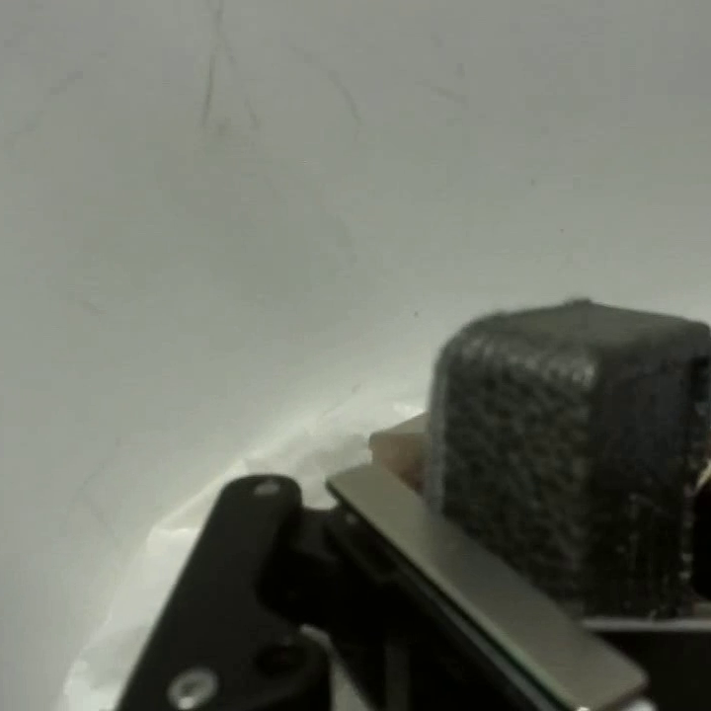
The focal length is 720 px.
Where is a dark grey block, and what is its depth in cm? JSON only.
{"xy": [573, 391], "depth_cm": 10.3}
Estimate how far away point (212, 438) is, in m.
0.238
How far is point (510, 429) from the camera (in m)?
0.109
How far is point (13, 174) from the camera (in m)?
0.199
